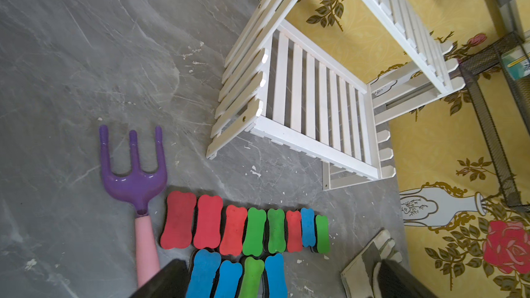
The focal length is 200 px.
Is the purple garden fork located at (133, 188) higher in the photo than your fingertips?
yes
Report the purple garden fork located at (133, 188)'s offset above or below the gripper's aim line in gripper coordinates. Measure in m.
0.070 metres down
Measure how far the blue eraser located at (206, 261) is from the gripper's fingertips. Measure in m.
approx 0.239 metres
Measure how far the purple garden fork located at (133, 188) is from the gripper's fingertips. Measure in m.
approx 0.260 metres
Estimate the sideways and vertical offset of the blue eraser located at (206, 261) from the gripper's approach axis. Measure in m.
0.104 metres left and 0.168 metres down
